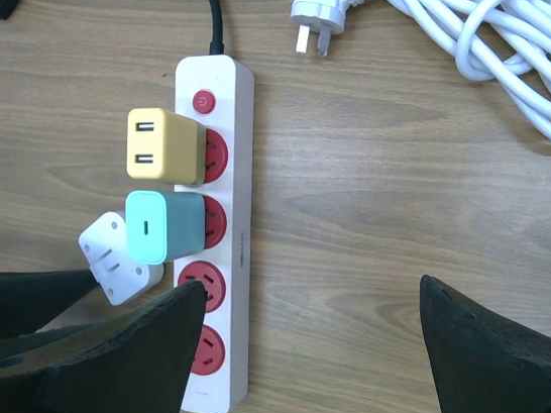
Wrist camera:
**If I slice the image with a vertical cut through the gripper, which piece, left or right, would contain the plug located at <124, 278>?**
Left

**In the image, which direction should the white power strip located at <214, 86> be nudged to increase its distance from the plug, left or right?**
Right

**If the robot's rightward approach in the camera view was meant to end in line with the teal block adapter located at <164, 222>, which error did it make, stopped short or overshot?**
Overshot

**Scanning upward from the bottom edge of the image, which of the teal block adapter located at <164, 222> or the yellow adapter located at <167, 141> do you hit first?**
The teal block adapter

